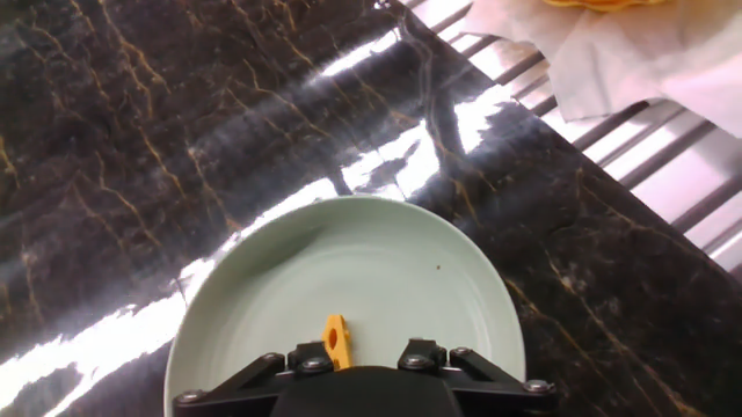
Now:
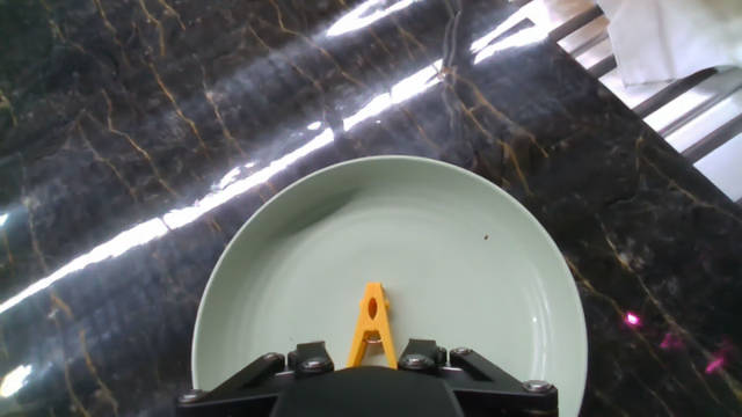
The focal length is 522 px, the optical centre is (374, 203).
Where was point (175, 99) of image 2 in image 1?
[160, 156]
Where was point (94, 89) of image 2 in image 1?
[89, 152]
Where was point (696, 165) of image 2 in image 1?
[633, 191]
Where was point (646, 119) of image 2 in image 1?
[585, 152]
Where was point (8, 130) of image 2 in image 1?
[12, 192]
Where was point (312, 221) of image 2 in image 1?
[279, 261]
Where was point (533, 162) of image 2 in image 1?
[483, 196]
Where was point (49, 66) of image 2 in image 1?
[49, 134]
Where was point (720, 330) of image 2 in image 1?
[659, 345]
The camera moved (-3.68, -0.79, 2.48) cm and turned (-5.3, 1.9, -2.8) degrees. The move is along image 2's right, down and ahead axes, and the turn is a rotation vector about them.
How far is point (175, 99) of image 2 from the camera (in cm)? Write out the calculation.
Match in image 1: (160, 156)
Lens distortion: small
With the camera's turn undone = (160, 156) rotated by (5.3, -1.9, 2.8) degrees = (140, 95)
Disparity in x = 140 - 175 = -35 px
Pixels from centre = 140 - 374 = -234 px
Depth = (focal length * move right - pixels from centre * move ahead) / disparity = (522 * (-3.68) - (-234) * 2.48) / (-35) = (-1920.96 - (-580.32)) / (-35) = -1340.64 / (-35) = 38.3 cm
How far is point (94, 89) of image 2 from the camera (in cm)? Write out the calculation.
Match in image 1: (89, 152)
Lens distortion: small
With the camera's turn undone = (89, 152) rotated by (5.3, -1.9, 2.8) degrees = (66, 86)
Disparity in x = 66 - 94 = -28 px
Pixels from centre = 66 - 374 = -308 px
Depth = (focal length * move right - pixels from centre * move ahead) / disparity = (522 * (-3.68) - (-308) * 2.48) / (-28) = (-1920.96 - (-763.84)) / (-28) = -1157.12 / (-28) = 41.3 cm
